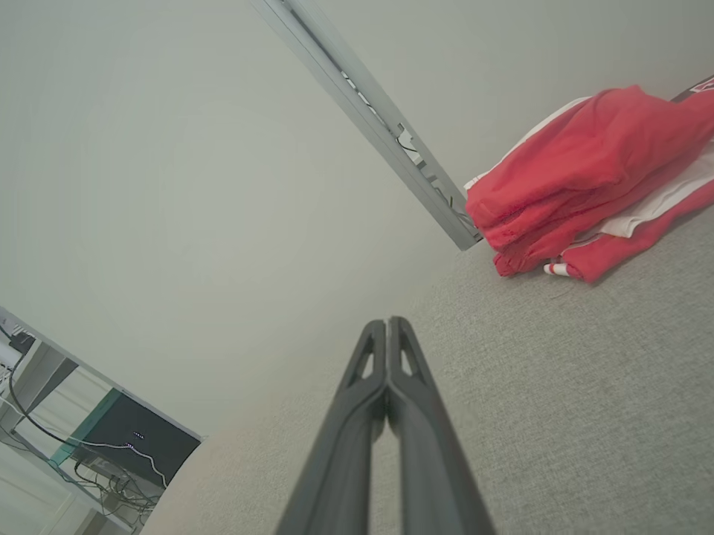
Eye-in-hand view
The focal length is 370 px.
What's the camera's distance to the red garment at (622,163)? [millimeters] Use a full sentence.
The camera's distance to the red garment at (622,163) comes out to 205 millimeters.

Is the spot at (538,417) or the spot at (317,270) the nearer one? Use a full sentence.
When the spot at (538,417) and the spot at (317,270) are compared by distance to the camera, the closer is the spot at (538,417).

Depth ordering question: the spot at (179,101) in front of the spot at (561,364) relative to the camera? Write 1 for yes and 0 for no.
0

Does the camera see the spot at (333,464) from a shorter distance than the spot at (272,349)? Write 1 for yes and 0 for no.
1

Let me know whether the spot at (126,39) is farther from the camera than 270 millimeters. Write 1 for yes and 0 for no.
1

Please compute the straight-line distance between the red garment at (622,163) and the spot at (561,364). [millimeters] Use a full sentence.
The red garment at (622,163) and the spot at (561,364) sit about 123 millimeters from each other.

